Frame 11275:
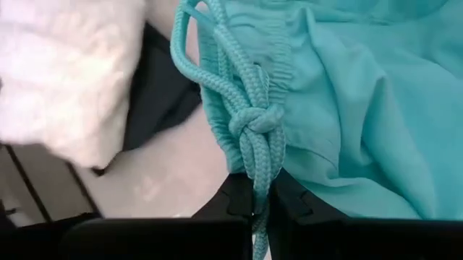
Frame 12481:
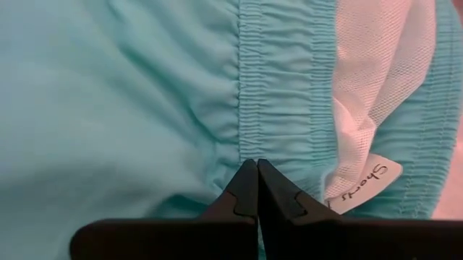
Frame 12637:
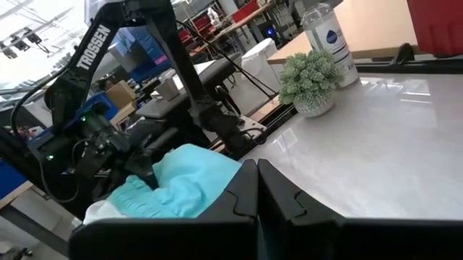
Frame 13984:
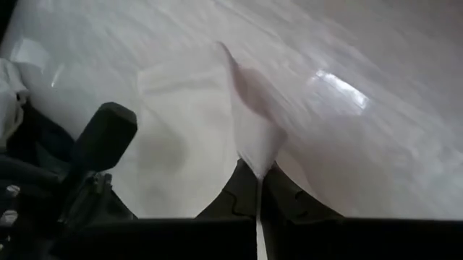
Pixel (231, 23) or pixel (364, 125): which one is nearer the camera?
It's pixel (364, 125).
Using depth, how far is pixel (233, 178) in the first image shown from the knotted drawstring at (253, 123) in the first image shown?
Around 21 millimetres.
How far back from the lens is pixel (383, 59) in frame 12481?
124 millimetres, roughly.
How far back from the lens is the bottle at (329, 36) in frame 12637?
Maybe 500 millimetres.
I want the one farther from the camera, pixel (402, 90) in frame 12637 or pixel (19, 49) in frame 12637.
Pixel (19, 49) in frame 12637.
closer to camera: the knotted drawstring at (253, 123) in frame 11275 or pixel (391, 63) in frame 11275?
The nearer one is the knotted drawstring at (253, 123) in frame 11275.
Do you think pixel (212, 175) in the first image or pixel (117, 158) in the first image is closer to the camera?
Closer: pixel (212, 175) in the first image
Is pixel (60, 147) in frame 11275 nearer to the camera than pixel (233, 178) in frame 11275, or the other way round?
Pixel (233, 178) in frame 11275, I think.
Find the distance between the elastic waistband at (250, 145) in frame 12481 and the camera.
Approximately 122 millimetres.
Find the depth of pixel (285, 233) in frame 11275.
71 millimetres.
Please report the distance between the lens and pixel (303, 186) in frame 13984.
187 millimetres from the camera.
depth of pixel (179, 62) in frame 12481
Maybe 124 millimetres.
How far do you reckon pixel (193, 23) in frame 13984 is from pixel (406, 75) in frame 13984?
~183 millimetres
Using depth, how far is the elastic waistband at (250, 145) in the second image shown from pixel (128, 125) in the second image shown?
About 65 millimetres.
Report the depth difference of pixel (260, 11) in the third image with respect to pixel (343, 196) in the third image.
It's 3162 millimetres deeper.
